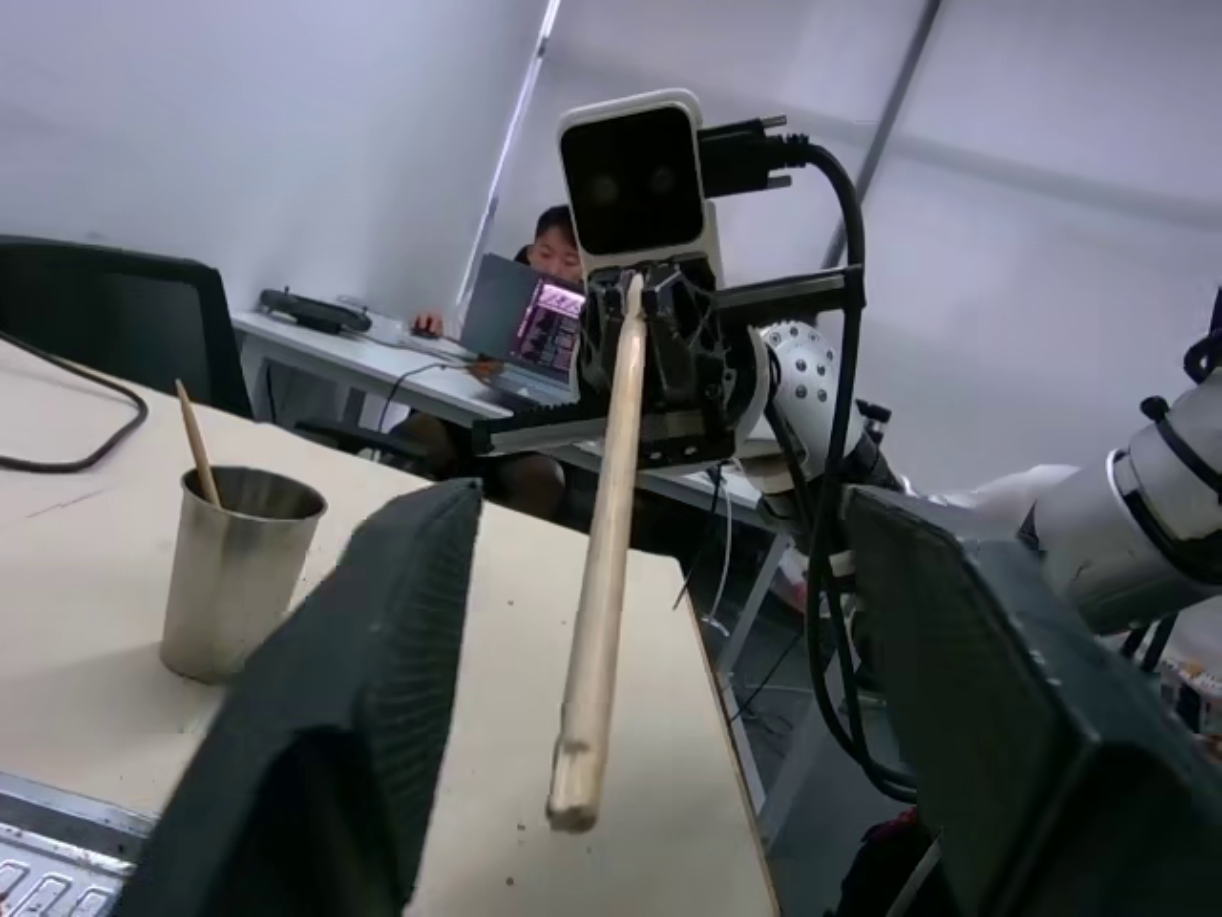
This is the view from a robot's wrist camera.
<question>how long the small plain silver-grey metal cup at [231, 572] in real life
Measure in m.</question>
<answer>That's around 0.098 m.</answer>
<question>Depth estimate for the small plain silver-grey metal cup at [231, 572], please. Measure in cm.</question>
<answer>Close to 33.3 cm.</answer>
